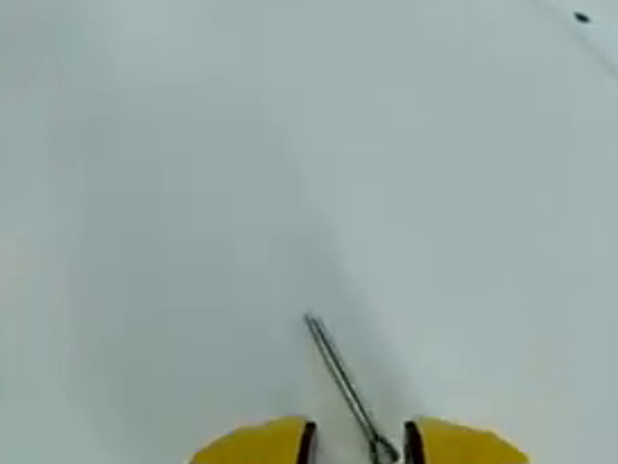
what depth is the loose cotter pin near (340, 381) at
Tell me briefly.
Answer:
Depth: 13.7 cm.
Compute the depth of the spot at pixel (508, 177) in camera coordinates. Tell me briefly.
Answer:
Depth: 17.1 cm.
How far is the spot at pixel (225, 204) from where the picture was taken? Tell me briefly.
Answer:
Somewhere near 16.7 cm.
Of the spot at pixel (327, 114) and the spot at pixel (397, 232), which one is farther from the camera? Tell me briefly.
Answer:
My answer is the spot at pixel (327, 114).
What distance separates the spot at pixel (82, 385) from the camera? Tell me briefly.
Answer:
Roughly 13.7 cm from the viewpoint.
Which is nearest the camera out of the spot at pixel (218, 139) and the spot at pixel (211, 284)? Tell me briefly.
Answer:
Looks like the spot at pixel (211, 284).
